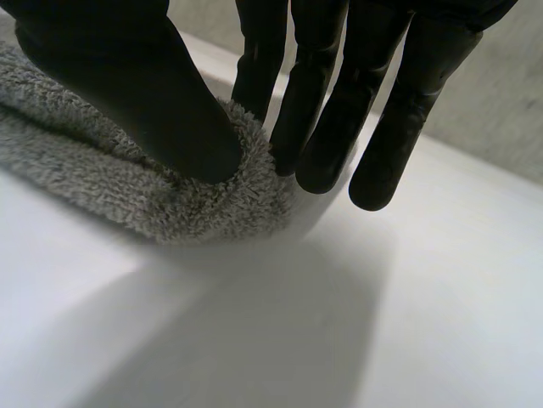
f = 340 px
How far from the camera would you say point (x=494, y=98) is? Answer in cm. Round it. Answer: 54 centimeters
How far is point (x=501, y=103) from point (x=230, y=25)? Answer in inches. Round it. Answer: 21 inches
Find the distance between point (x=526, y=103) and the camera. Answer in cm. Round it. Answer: 52 centimeters
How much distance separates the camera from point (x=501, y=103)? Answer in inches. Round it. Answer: 21 inches
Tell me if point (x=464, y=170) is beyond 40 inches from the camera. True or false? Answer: false
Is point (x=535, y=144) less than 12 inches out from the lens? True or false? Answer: false
